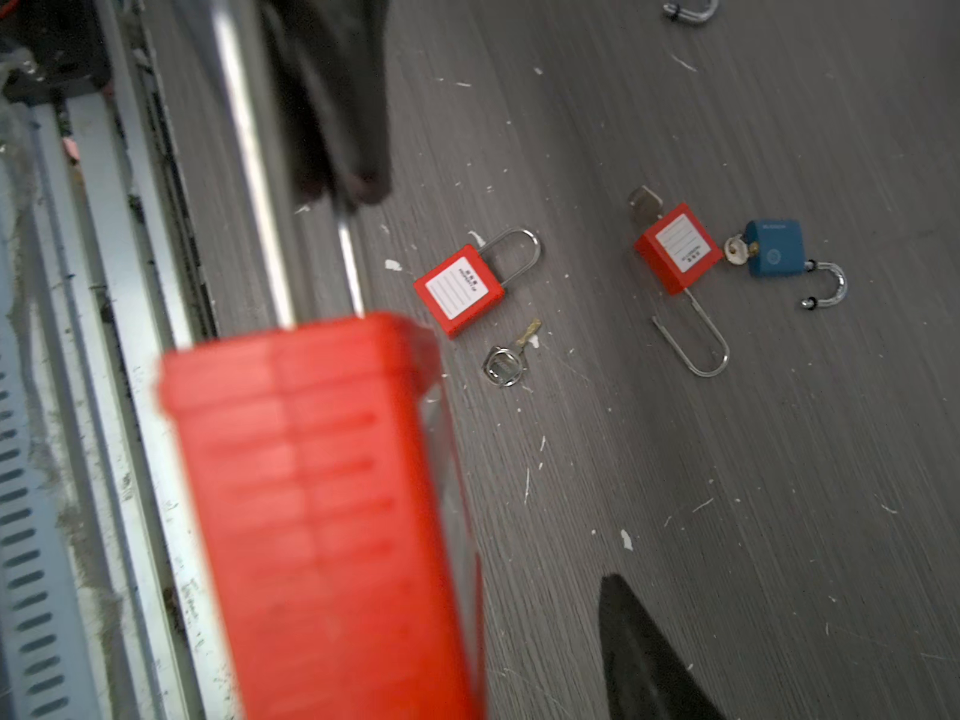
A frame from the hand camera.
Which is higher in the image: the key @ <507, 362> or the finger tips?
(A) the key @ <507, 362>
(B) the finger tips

A

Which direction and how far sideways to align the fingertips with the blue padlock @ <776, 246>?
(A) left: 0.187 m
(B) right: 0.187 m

B

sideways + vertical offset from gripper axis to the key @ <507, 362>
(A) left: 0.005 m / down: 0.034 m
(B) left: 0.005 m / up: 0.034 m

A

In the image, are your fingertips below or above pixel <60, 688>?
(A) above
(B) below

A

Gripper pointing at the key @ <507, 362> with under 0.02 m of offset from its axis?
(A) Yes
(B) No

B

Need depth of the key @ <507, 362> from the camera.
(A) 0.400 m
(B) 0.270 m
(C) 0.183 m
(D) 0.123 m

B

